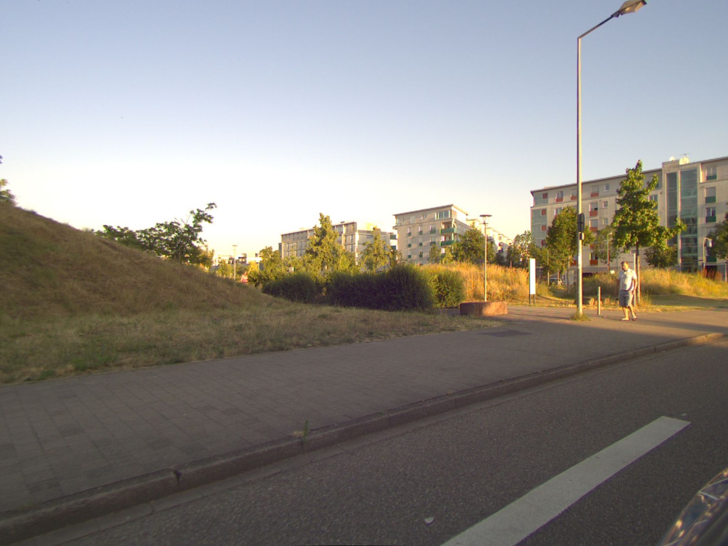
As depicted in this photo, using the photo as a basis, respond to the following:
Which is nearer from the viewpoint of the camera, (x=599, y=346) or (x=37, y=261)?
(x=599, y=346)

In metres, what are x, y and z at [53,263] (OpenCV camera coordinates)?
(-9.79, -0.29, 13.92)

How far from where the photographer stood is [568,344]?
8506 mm

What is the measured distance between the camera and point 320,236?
38.6m

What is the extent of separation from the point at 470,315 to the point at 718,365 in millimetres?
6766

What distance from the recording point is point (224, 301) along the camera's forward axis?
15677 millimetres

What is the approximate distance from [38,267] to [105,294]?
2013mm

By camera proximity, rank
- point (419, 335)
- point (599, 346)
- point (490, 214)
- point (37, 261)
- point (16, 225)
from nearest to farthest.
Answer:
point (599, 346), point (419, 335), point (37, 261), point (16, 225), point (490, 214)

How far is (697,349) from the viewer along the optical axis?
8.91 metres

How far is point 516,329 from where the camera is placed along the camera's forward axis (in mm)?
10734

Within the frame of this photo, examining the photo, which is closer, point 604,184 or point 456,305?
point 456,305

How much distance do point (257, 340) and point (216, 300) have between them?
8.46m

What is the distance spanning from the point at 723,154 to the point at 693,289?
51.9 meters

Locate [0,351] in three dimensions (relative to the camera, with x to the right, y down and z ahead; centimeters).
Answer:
(-549, 114, 667)

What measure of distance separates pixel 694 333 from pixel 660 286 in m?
20.2

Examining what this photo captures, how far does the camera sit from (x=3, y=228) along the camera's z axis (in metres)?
14.5

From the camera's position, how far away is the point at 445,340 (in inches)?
348

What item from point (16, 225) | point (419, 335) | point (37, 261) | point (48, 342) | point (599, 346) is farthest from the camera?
point (16, 225)

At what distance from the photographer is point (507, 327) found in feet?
35.8

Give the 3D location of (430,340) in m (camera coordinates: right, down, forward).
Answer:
(1.27, 1.25, 8.75)

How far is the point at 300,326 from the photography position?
9.53 metres

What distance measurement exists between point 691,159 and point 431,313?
247 feet

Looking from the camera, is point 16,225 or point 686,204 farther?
point 686,204
